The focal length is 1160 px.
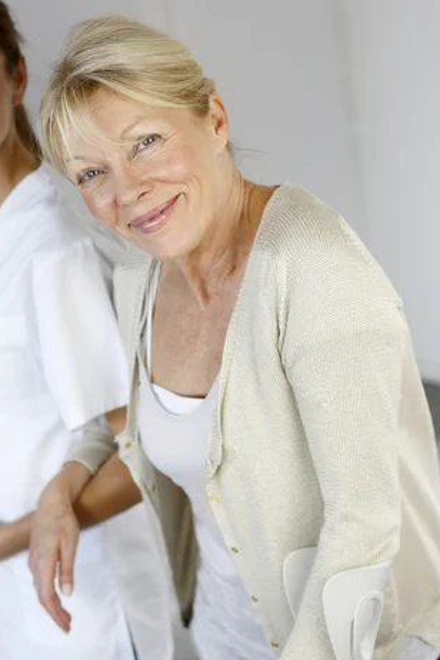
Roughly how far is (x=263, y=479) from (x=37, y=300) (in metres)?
0.44

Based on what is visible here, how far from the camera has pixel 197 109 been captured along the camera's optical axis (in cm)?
106

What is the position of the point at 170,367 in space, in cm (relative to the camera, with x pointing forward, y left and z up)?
(116, 5, -4)

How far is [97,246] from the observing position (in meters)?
1.41

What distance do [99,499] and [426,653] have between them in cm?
44

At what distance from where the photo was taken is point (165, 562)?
127 cm

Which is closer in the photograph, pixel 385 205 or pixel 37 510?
pixel 37 510

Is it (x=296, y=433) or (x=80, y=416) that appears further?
(x=80, y=416)

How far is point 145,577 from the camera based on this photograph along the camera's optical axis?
1.52 metres

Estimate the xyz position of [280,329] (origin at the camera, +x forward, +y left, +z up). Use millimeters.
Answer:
(966, -50, 1)

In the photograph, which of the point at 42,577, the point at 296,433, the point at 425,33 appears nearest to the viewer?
the point at 296,433

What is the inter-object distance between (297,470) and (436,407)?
3.81 feet

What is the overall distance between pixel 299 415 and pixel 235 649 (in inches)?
12.5

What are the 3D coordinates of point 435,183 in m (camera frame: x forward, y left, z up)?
(2.07, -0.38, 0.26)

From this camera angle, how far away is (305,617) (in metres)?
0.97

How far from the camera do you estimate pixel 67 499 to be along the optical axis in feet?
4.29

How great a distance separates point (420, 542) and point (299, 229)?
13.3 inches

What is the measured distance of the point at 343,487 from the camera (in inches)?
37.0

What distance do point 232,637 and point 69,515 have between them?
239mm

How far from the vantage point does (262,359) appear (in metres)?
0.99

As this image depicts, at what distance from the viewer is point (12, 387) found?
1410 mm

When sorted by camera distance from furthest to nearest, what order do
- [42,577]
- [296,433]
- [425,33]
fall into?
[425,33], [42,577], [296,433]

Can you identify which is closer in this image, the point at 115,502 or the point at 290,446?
the point at 290,446
